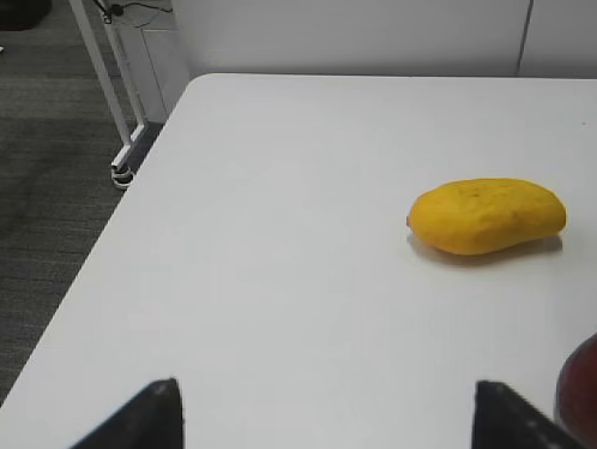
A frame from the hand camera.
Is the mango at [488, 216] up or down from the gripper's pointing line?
down
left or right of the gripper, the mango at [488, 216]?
right
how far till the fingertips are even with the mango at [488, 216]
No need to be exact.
approximately 33 cm
